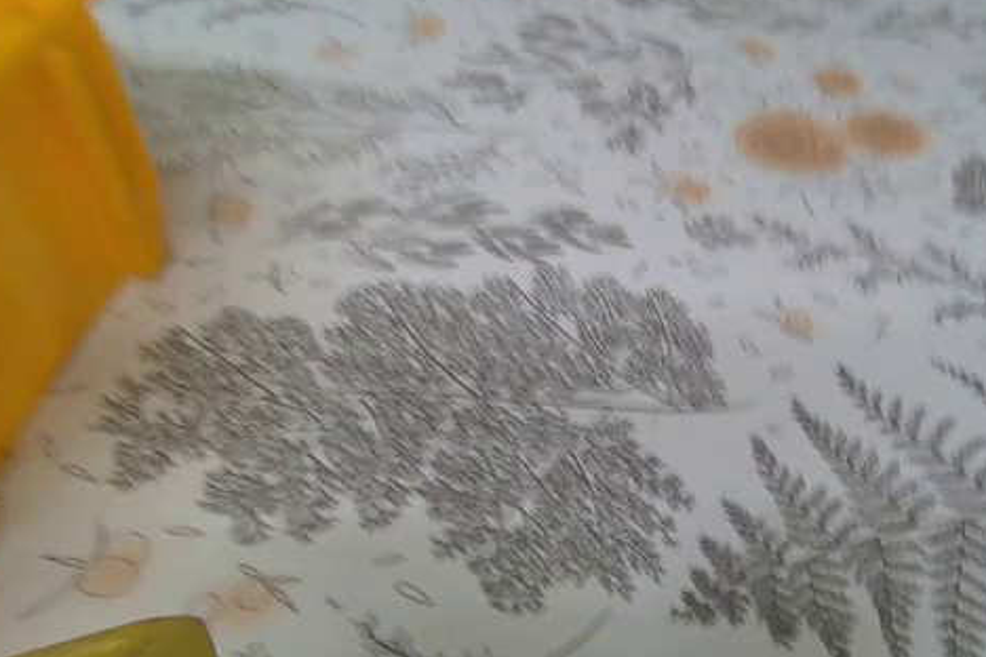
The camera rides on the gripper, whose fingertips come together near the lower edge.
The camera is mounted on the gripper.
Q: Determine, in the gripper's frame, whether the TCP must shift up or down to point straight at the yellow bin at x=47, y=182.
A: Up
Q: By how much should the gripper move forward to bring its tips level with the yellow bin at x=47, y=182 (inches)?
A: 4in
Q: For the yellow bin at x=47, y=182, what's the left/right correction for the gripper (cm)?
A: Left: 13cm
